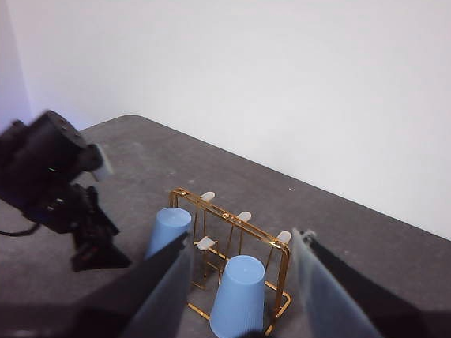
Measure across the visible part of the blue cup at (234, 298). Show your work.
Actual size ~ 6.8 cm
Edges: (215, 297), (263, 300)
Size in pixels = sqrt((263 - 215)**2 + (300 - 297)**2) = 48 px
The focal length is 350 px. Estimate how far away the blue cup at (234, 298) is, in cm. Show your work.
Distance from the camera = focal length * actual size / size in pixels = 350 * 6.8 / 48 = 49.6 cm
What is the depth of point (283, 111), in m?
0.905
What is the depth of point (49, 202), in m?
0.431
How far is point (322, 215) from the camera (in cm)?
85.0
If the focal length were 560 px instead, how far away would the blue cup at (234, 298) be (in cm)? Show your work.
Distance from the camera = focal length * actual size / size in pixels = 560 * 6.8 / 48 = 79.3 cm
